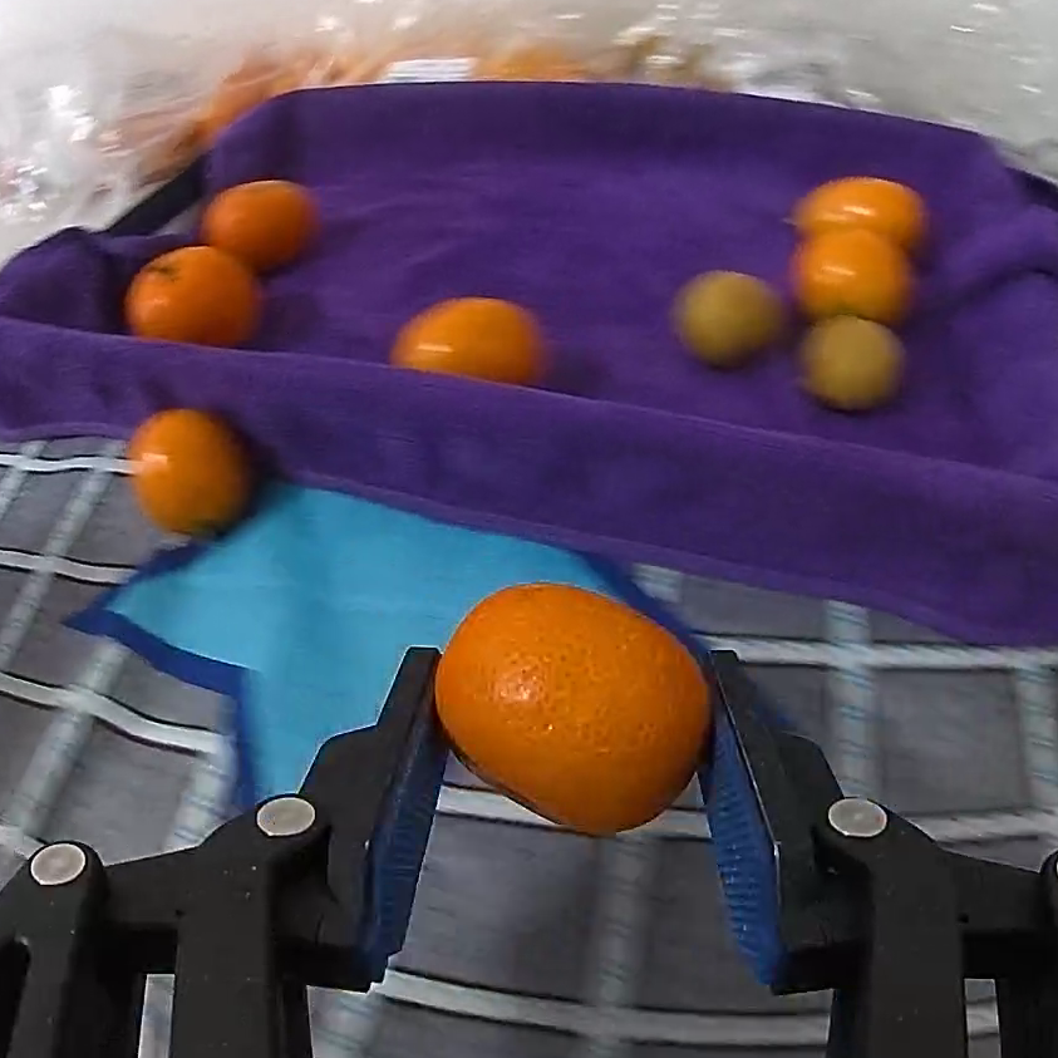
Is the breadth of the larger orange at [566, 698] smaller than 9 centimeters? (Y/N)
Y.
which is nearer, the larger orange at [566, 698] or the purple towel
The larger orange.
